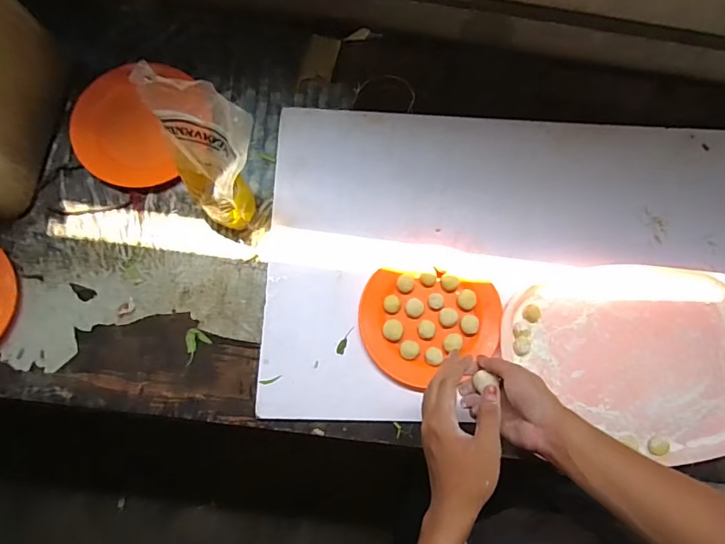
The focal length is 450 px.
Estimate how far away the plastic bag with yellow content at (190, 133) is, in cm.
62.5
